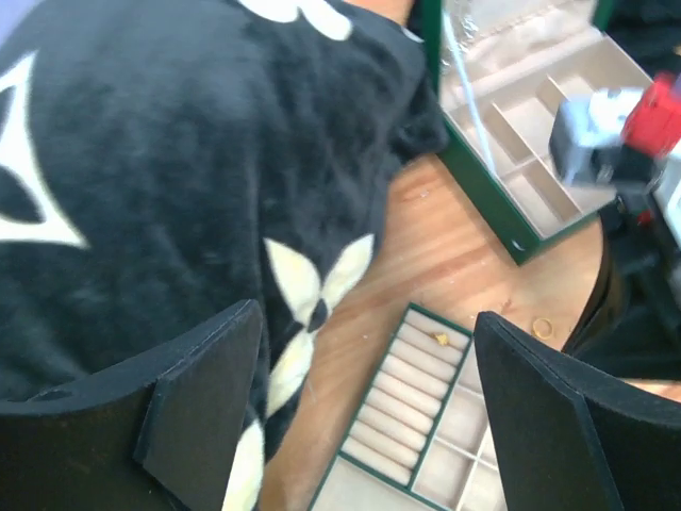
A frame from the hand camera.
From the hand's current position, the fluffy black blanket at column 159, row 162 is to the left.
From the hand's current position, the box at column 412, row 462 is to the right.
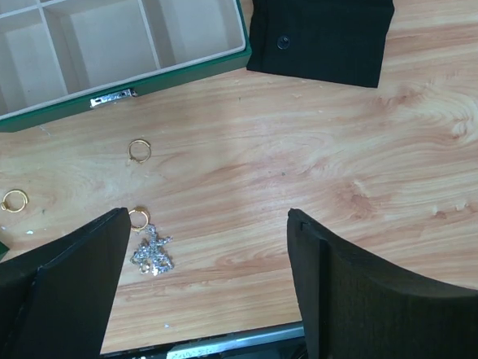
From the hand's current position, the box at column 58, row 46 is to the left.
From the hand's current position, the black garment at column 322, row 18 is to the right.
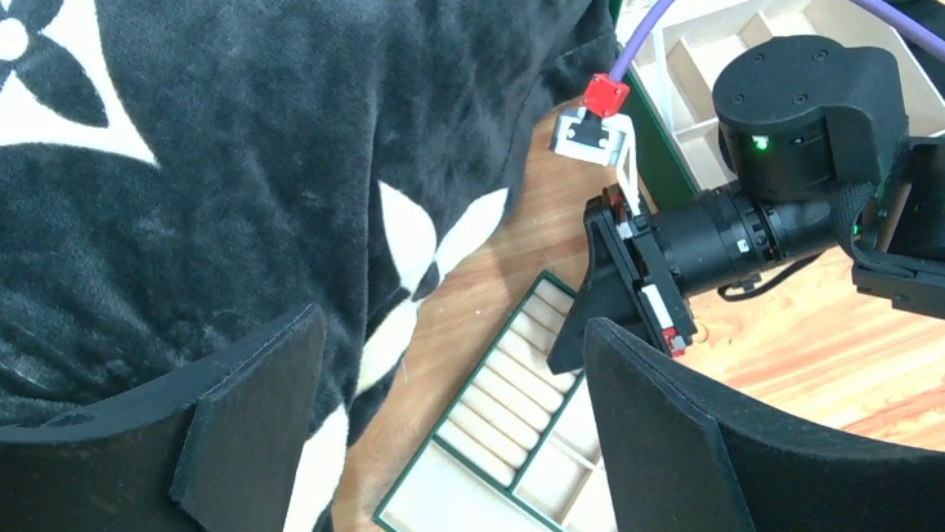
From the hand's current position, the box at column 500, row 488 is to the right.
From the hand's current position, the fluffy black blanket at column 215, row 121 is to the left.
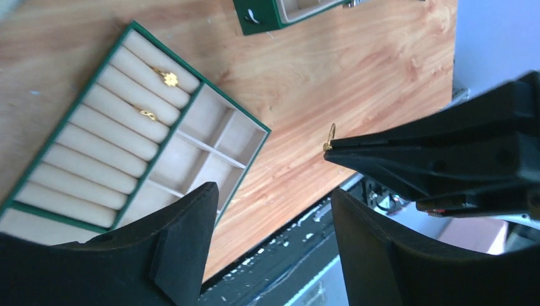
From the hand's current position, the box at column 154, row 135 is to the left.
